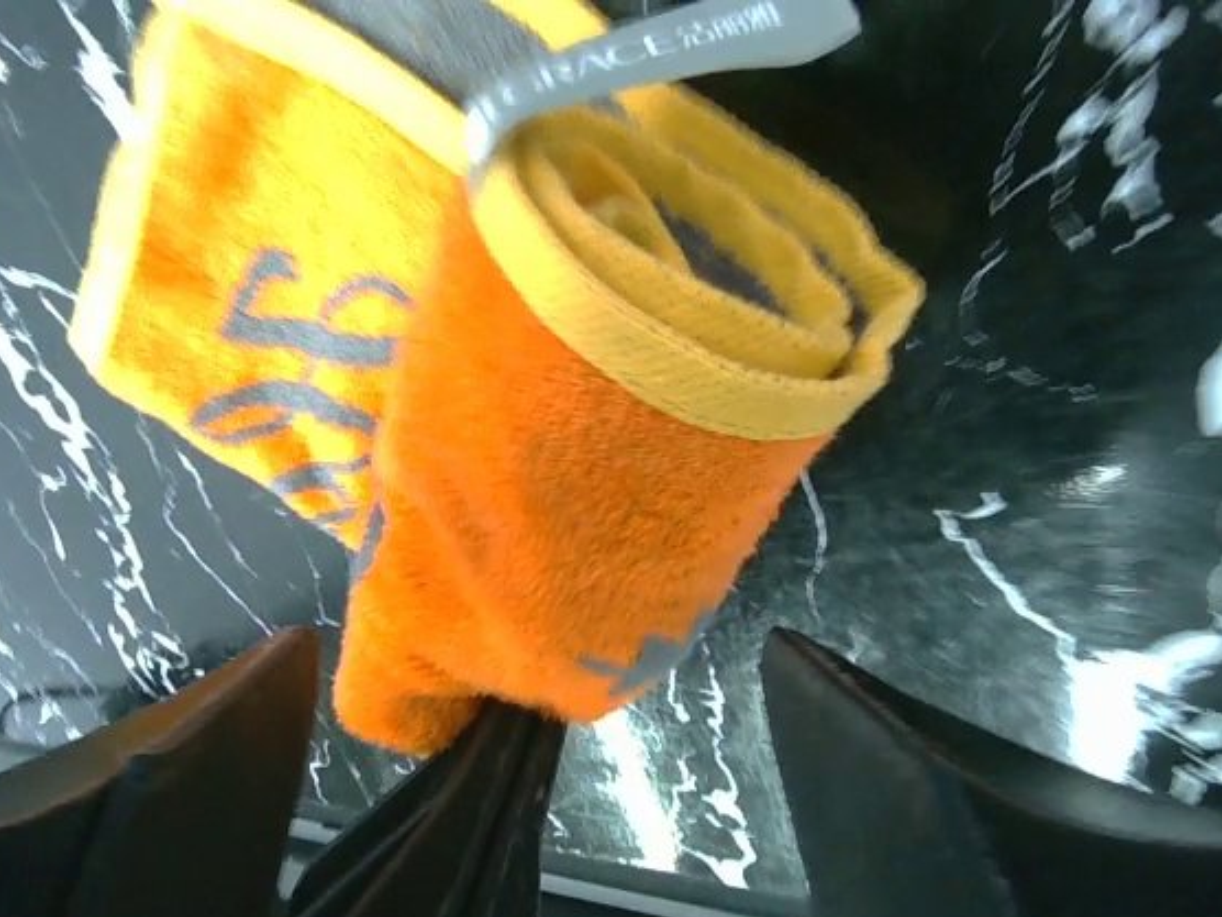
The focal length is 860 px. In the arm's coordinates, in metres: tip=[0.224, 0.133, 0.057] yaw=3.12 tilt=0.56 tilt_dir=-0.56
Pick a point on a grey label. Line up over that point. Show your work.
Grey label: pixel (550, 78)
Going straight down, the gripper lands at: (651, 507)
Offset right in the picture ≈ -0.002 m
Offset up in the picture ≈ 0.087 m
Picture right, in the arm's axes = (cos(yaw), sin(yaw)) = (cos(3.12), sin(3.12)) = (-1.000, 0.022)
Picture up, in the arm's axes = (-sin(yaw), cos(yaw)) = (-0.022, -1.000)
Move = offset right * picture right + offset up * picture up = -0.002 * (-1.000, 0.022) + 0.087 * (-0.022, -1.000) = (0.000, -0.087) m
Goal = tip + move = (0.224, 0.133) + (0.000, -0.087) = (0.224, 0.046) m
Distance to move = sqrt(0.000^2 + (-0.087)^2) = 0.087 m
Already lined up (within 0.02 m)? 0.087 >= 0.02, so no
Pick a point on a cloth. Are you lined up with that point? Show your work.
Cloth: pixel (653, 317)
Going straight down, the gripper lands at: (651, 507)
Offset right in the picture ≈ 0.020 m
Offset up in the picture ≈ 0.064 m
Picture right, in the arm's axes = (cos(yaw), sin(yaw)) = (cos(3.12), sin(3.12)) = (-1.000, 0.022)
Picture up, in the arm's axes = (-sin(yaw), cos(yaw)) = (-0.022, -1.000)
Move = offset right * picture right + offset up * picture up = 0.020 * (-1.000, 0.022) + 0.064 * (-0.022, -1.000) = (-0.021, -0.064) m
Goal = tip + move = (0.224, 0.133) + (-0.021, -0.064) = (0.203, 0.069) m
Distance to move = sqrt((-0.021)^2 + (-0.064)^2) = 0.067 m
Lined up (within 0.02 m)? 0.067 >= 0.02, so no
